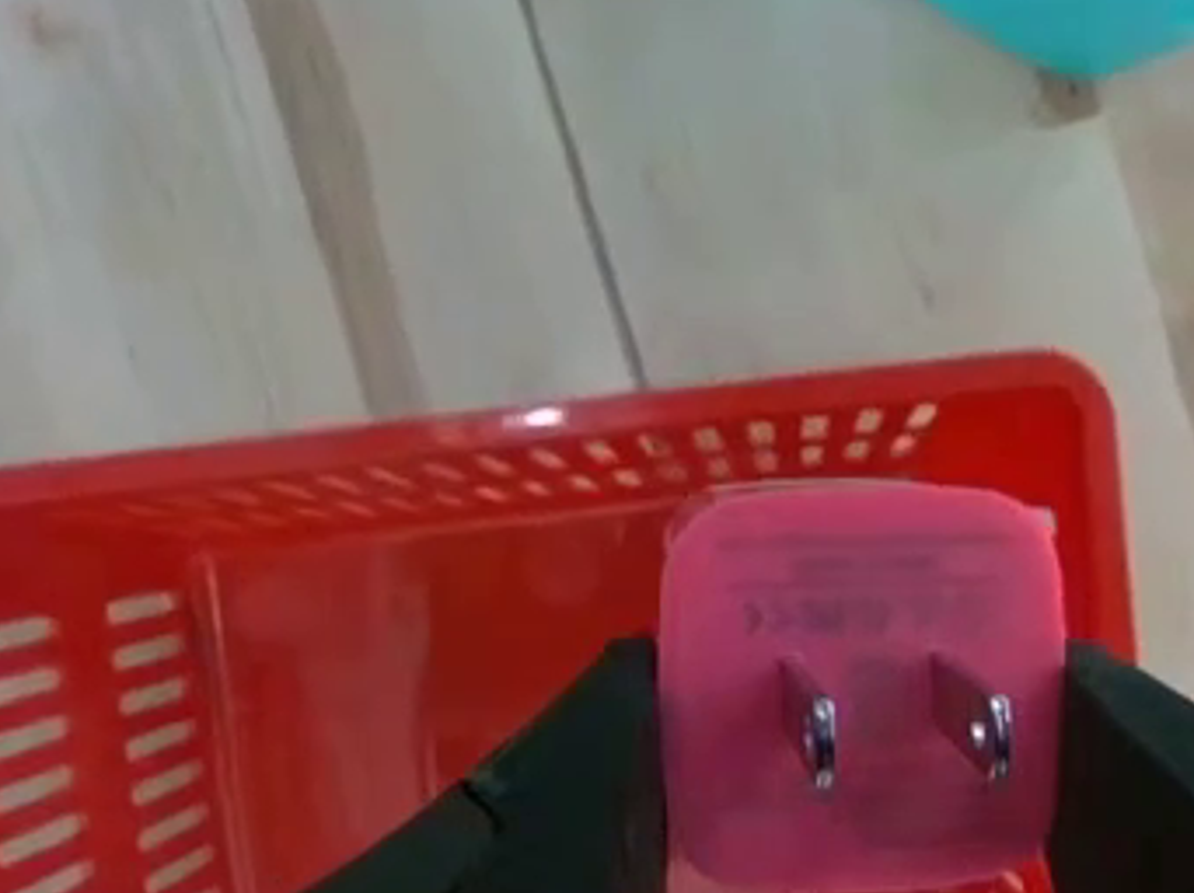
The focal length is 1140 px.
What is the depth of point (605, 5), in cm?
18.9
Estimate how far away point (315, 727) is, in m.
0.189
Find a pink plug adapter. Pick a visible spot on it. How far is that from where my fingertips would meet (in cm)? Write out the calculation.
Where the fingertips would meet: pixel (876, 697), depth ≈ 10.9 cm
Pink plug adapter: pixel (860, 716), depth ≈ 9.5 cm
Ahead = object depth - fingertip depth = 9.5 - 10.9 = -1.4 cm
Right of the fingertips ≈ -0.3 cm
Down from the fingertips ≈ -0.1 cm
Total distance = sqrt(ahead^2 + right^2 + down^2) = sqrt((-1.4)^2 + (-0.3)^2 + (-0.1)^2) = 1.4 cm
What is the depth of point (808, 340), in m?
0.192
